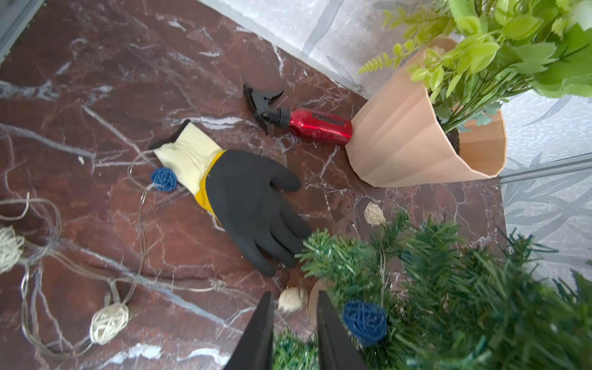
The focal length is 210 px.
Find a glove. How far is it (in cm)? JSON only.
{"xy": [229, 179], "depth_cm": 27.9}
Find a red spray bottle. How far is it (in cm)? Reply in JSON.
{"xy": [325, 127], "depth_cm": 35.4}
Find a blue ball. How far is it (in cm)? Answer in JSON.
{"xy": [364, 316], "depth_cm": 16.4}
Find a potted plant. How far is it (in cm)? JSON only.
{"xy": [523, 48], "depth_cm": 17.5}
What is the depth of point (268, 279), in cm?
30.3
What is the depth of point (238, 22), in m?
0.37
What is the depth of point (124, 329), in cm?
22.7
